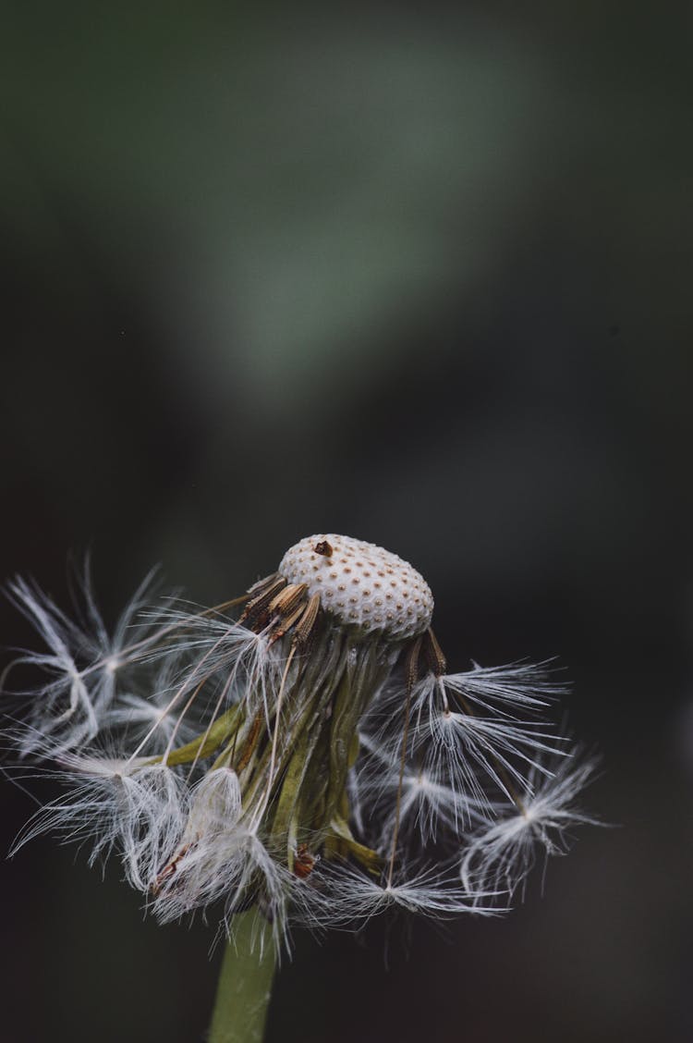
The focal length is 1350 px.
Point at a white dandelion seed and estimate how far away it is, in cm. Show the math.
Location: (528, 829)
Endpoints: (465, 887), (595, 765)
Apparent size = √((595 − 465)² + (887 − 765)²) = 178 px
Real size ≈ 1.2 cm
Distance from the camera = focal length × real size / apparent size = 1350 × 1.2 / 178 = 9.1 cm
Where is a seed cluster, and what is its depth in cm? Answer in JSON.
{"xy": [360, 584], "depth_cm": 7.1}
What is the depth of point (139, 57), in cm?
9.8
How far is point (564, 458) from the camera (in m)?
0.11
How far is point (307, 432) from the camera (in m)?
0.10
